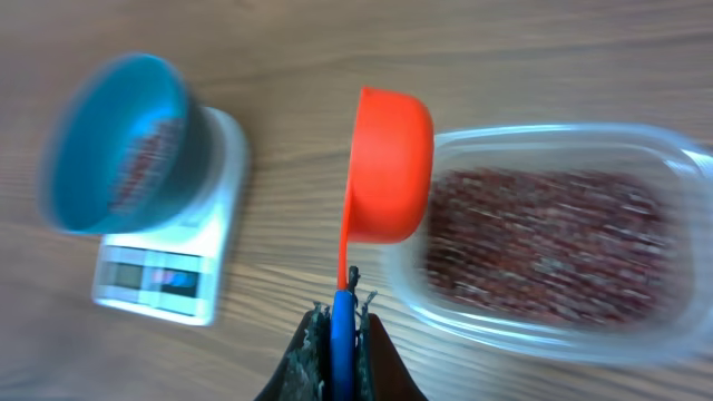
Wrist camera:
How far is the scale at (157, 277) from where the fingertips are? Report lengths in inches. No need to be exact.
It measures 13 in.
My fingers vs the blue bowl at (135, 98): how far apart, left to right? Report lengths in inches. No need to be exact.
Something like 9 in left.
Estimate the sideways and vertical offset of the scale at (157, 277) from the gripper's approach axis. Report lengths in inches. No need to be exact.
It's 8 in left and 6 in down in the gripper's frame.
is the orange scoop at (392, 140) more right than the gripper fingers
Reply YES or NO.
YES
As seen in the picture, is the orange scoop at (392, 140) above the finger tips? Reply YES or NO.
YES.
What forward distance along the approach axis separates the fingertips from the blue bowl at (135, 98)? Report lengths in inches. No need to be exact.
I'd say 12 in.
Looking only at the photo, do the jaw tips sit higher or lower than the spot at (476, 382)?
The jaw tips are higher in the photo.
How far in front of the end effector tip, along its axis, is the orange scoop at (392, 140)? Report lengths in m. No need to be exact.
0.05 m along the approach axis.
